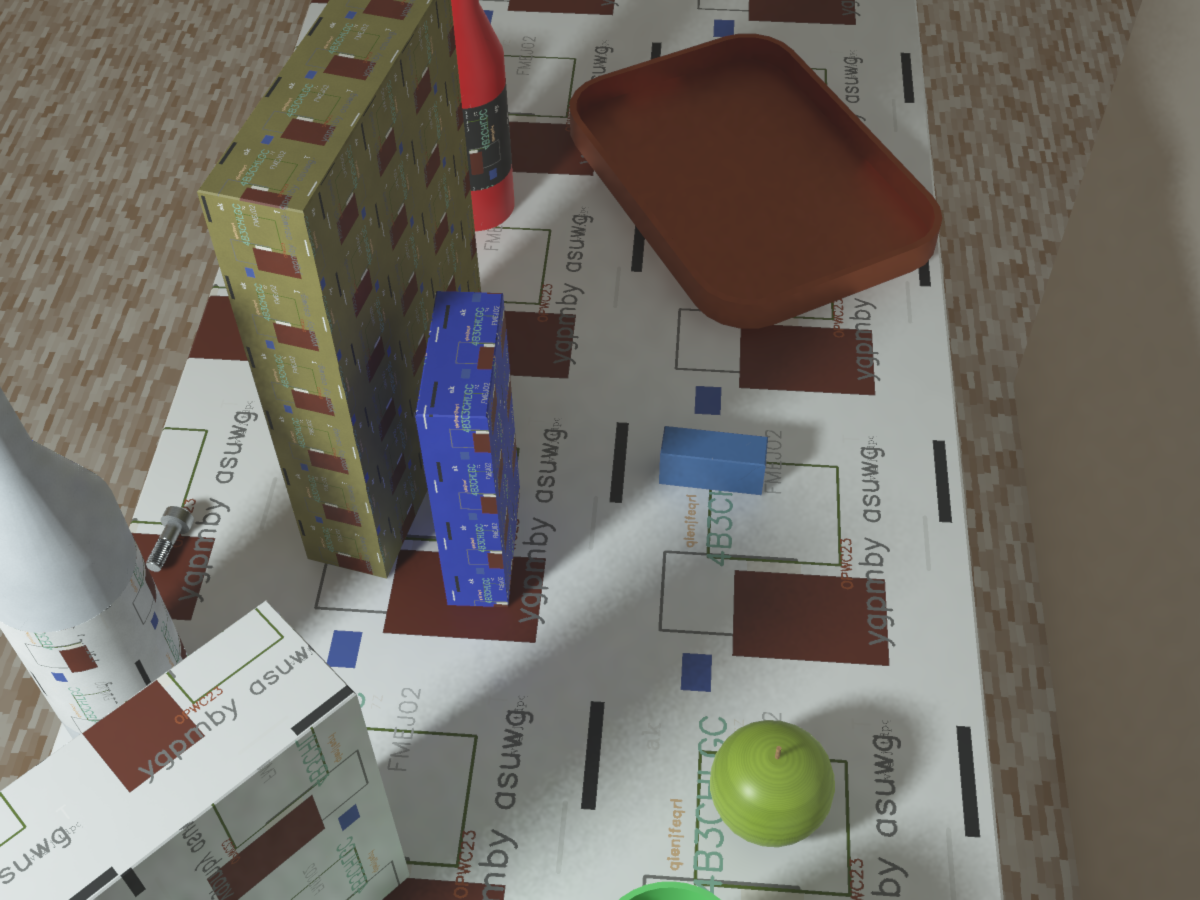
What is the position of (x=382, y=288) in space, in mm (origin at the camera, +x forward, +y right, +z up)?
(767, -117, 87)

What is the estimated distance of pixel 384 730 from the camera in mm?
822

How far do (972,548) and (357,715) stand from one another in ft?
4.651

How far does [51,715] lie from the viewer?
1761 mm

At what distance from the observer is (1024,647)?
1.810 meters

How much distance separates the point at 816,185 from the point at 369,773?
629mm

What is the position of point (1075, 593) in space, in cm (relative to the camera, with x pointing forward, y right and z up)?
(170.0, 56.6, -17.1)

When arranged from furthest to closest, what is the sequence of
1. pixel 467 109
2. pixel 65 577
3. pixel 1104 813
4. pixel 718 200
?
pixel 1104 813 > pixel 718 200 > pixel 467 109 > pixel 65 577

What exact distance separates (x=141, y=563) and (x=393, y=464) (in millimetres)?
173

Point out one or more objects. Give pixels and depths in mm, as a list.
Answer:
- tray (753, 179): 1108 mm
- box (348, 261): 712 mm

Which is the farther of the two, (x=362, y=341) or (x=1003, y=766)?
(x=1003, y=766)

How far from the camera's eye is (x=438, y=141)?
80.2 centimetres

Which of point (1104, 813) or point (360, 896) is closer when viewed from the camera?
point (360, 896)

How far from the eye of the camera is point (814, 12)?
1247 mm

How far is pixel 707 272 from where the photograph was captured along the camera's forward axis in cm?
104.6

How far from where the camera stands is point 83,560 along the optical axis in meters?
0.669

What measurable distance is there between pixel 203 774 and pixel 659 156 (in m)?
0.684

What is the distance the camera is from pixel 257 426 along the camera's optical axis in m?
0.963
